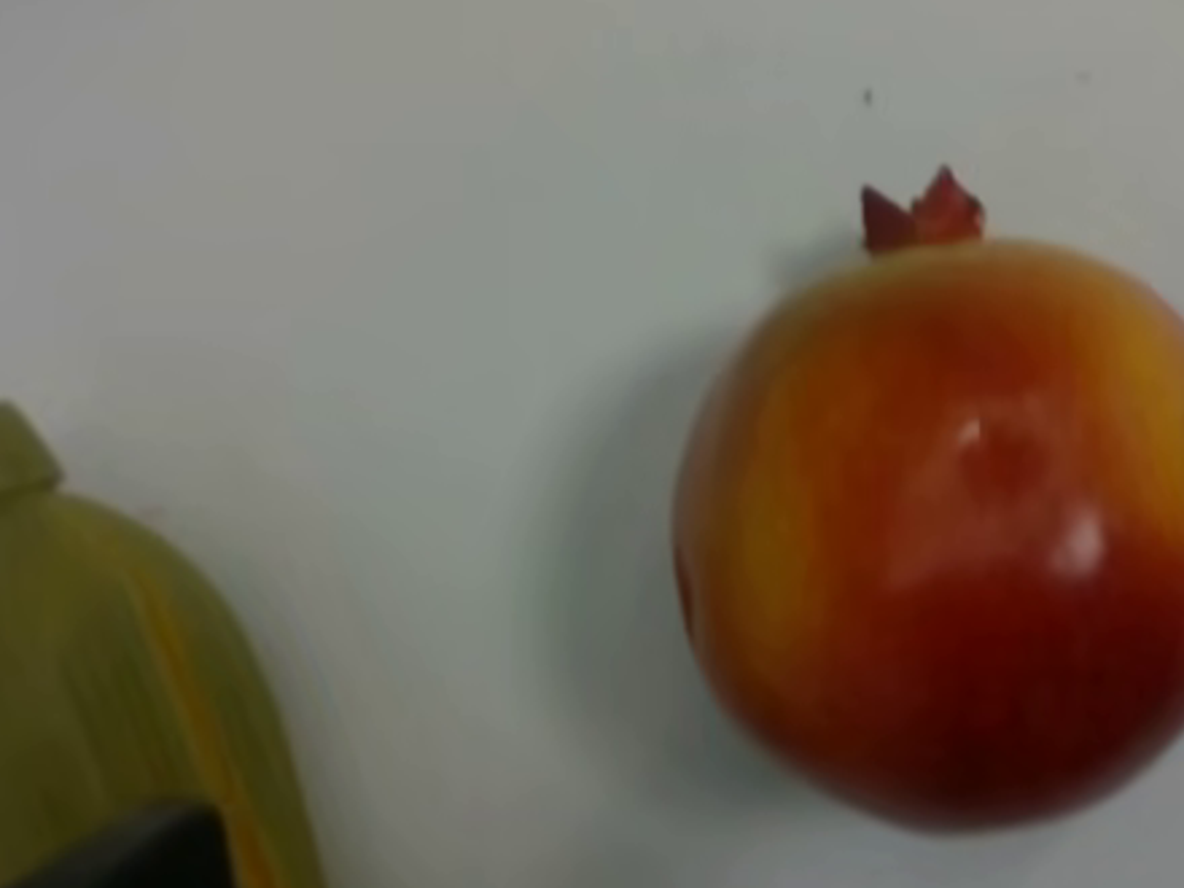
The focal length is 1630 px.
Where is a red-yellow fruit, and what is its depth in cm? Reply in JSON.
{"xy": [970, 531], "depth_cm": 18.0}
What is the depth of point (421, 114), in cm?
25.3
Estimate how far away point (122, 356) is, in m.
0.254
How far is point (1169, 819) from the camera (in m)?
0.258
